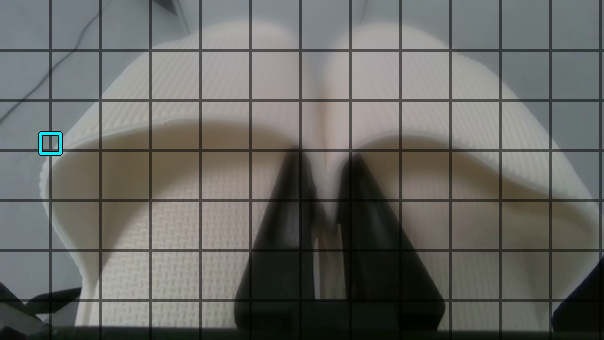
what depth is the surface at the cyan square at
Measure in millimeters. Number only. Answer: 749
